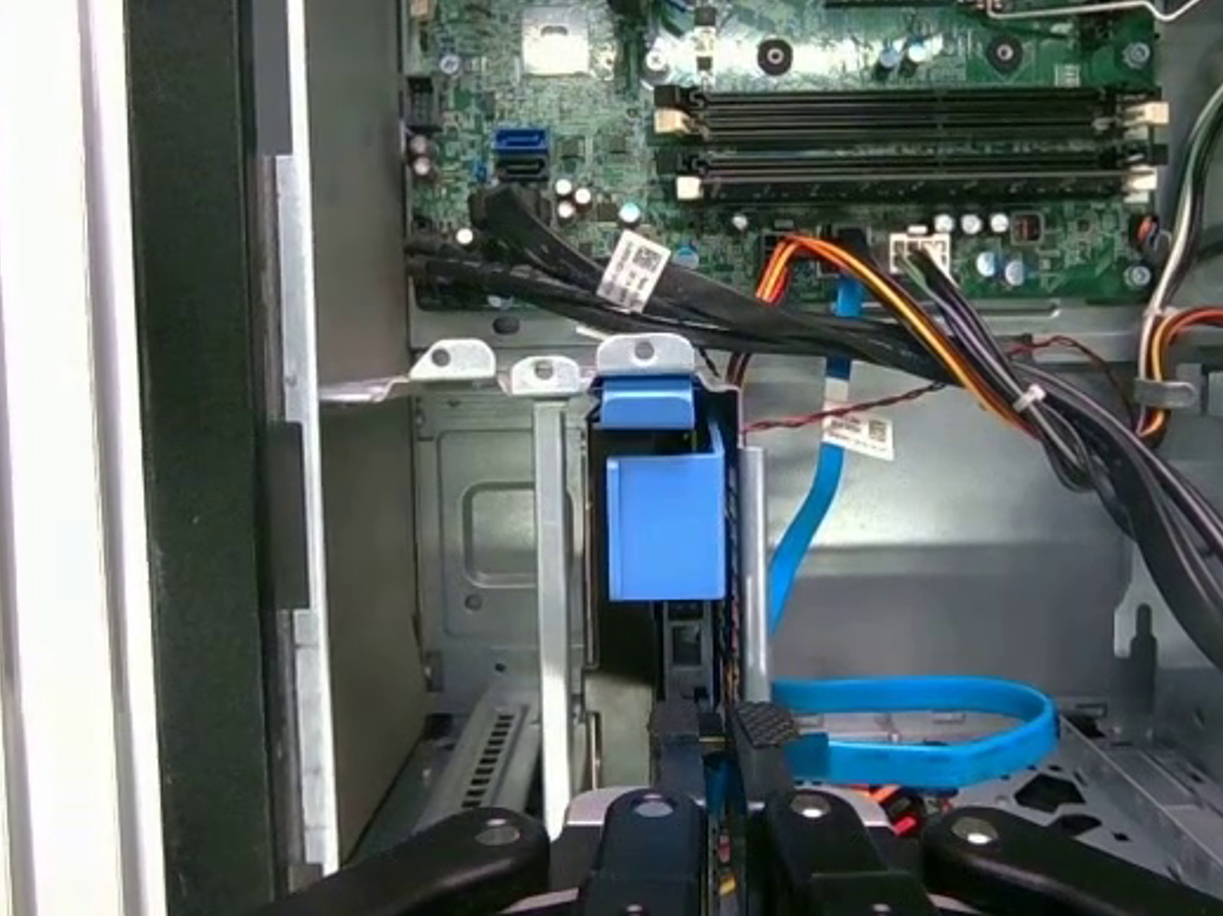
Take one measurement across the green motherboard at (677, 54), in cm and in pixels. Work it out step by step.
Physical span ~ 24.3 cm
Endpoints: (404, 54), (1153, 54)
Span in the image = 1153 - 404 = 749 px
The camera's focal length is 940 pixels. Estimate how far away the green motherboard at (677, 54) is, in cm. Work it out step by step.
Depth = focal length * physical span / span in the image = 940 * 24.3 / 749 = 30.5 cm
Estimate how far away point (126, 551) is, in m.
0.329
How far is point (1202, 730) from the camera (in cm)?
29.2
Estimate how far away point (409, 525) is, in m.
0.312
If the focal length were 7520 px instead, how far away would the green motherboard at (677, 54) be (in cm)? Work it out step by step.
Depth = focal length * physical span / span in the image = 7520 * 24.3 / 749 = 244.0 cm
